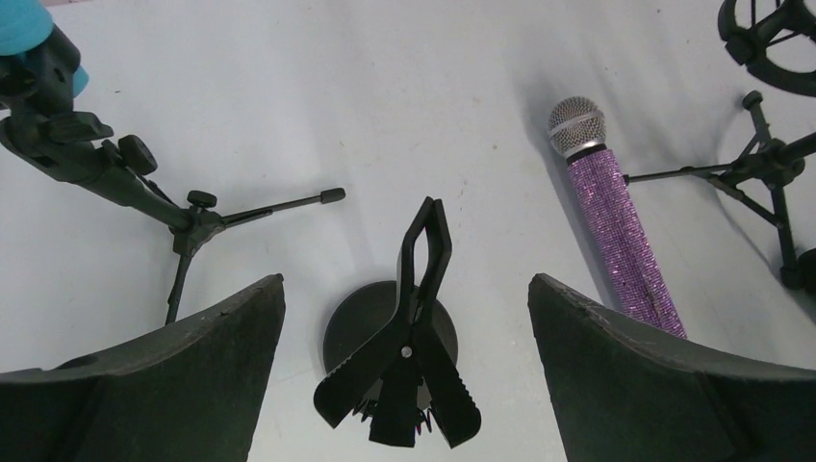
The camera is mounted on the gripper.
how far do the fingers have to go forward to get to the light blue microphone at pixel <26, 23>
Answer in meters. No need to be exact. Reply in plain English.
The remaining forward travel before the fingers are even with the light blue microphone at pixel <26, 23> is 0.10 m.
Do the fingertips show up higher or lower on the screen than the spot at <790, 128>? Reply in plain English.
In the picture, the fingertips appear lower than the spot at <790, 128>.
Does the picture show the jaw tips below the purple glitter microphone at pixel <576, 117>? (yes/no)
Yes.
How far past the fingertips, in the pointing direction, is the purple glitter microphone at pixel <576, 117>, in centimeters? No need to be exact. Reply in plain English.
The remaining forward travel before the fingers are even with the purple glitter microphone at pixel <576, 117> is 23 cm.
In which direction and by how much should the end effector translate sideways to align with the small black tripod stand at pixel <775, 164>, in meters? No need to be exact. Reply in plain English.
The TCP must translate sideways to align with the small black tripod stand at pixel <775, 164>, by 0.30 m to the right.
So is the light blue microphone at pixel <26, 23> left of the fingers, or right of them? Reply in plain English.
Aligning the TCP with the light blue microphone at pixel <26, 23> requires a shift to the left.
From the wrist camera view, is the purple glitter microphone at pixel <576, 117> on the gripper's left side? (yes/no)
no
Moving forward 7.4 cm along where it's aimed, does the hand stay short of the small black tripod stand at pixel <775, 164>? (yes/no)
yes
